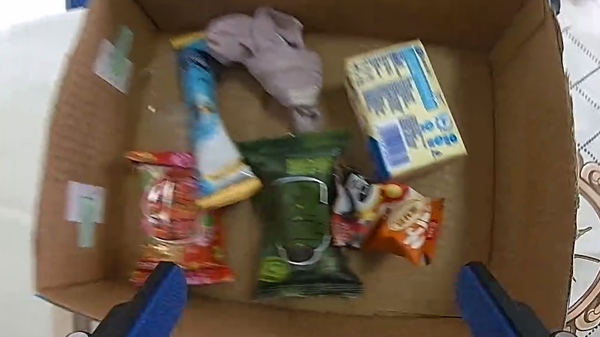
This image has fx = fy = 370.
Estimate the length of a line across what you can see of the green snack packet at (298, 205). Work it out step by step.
True size ≈ 11.5 cm
Edges: (292, 135), (307, 295)
Size in pixels = √((307 - 292)² + (295 - 135)²) = 161 px
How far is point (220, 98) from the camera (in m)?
0.30
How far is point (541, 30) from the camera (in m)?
0.21
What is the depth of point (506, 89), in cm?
26.8
